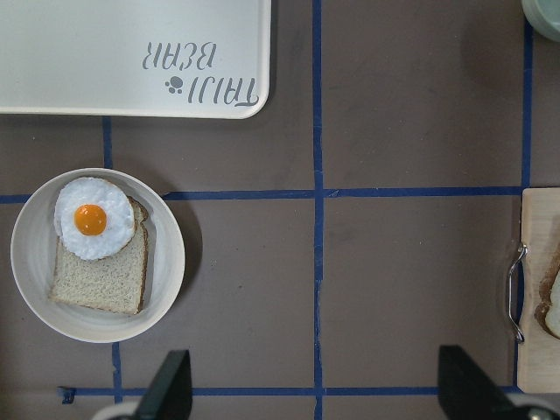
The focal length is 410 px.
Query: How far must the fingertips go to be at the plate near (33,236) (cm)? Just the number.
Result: 42.6
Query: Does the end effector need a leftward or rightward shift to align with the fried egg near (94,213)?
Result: left
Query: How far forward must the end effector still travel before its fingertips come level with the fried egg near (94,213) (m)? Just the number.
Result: 0.289
